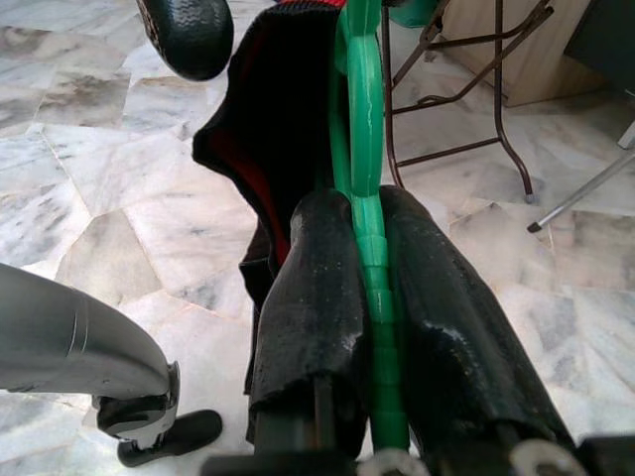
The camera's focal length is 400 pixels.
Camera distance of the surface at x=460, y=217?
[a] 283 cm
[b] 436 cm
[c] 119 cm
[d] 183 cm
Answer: c
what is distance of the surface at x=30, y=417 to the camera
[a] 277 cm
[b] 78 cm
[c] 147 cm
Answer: b
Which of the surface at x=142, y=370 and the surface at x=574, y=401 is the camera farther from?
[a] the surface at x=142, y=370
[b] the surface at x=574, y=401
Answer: b
